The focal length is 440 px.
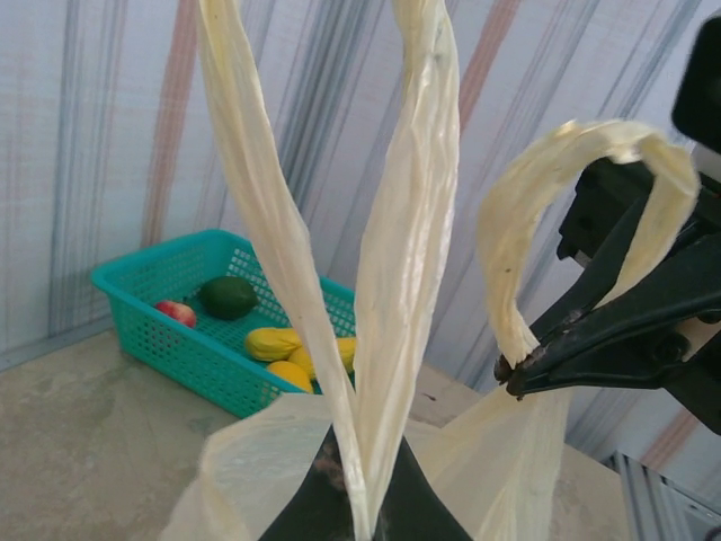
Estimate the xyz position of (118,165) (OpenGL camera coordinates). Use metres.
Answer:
(-0.290, 0.125, -0.532)

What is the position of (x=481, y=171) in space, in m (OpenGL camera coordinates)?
(0.207, 0.158, -0.723)

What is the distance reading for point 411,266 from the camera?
0.080 metres

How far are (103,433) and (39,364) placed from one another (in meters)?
0.125

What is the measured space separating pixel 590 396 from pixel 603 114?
448mm

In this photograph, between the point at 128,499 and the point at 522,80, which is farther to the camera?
the point at 522,80

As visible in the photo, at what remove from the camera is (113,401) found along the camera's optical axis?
479mm

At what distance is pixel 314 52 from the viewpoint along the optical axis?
75.6cm

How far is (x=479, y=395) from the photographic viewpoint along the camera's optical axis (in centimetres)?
74.0

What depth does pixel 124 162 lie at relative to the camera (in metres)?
0.537

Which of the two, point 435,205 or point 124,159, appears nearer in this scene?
point 435,205

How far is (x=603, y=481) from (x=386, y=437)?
735 mm

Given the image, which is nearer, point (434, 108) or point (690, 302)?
point (434, 108)

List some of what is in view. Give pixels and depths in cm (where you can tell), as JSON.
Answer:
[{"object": "small red fruit", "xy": [175, 312]}, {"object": "dark green fruit", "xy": [229, 296], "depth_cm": 64.7}]

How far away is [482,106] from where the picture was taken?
70.1 centimetres

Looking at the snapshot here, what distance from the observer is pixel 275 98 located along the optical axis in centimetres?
73.1

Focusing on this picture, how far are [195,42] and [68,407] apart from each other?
0.448 meters

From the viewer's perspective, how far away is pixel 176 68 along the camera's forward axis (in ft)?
1.772
